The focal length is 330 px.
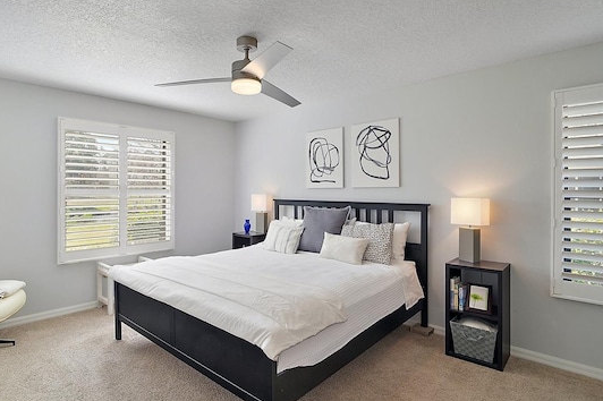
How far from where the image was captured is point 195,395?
2.43 metres

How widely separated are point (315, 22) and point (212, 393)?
284cm

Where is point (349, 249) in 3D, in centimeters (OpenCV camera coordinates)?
(50, 52, 357)

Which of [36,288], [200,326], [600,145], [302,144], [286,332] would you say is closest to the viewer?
[286,332]

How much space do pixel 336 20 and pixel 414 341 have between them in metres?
3.06

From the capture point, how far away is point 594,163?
2.83 metres

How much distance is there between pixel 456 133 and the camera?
140 inches

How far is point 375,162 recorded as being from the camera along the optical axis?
4.12 metres

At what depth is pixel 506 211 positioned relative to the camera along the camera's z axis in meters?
3.27

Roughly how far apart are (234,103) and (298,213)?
182cm

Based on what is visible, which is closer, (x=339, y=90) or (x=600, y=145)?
(x=600, y=145)

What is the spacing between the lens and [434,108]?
12.1ft

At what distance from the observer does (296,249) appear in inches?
164

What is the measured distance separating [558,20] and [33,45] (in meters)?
4.13

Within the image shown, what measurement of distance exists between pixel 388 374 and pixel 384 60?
2.77 metres

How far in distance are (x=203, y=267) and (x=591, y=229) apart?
338 cm

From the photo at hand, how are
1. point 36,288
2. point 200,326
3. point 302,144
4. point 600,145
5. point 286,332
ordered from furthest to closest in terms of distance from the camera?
point 302,144
point 36,288
point 600,145
point 200,326
point 286,332

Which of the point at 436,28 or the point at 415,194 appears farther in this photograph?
the point at 415,194

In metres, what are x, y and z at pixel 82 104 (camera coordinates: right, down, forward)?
(-2.76, -1.20, 3.99)

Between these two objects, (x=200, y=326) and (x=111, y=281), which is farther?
(x=111, y=281)

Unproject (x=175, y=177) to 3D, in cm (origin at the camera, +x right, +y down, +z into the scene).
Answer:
(-195, -36, 498)

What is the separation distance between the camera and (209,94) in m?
4.09

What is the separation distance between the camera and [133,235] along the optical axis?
4.52m
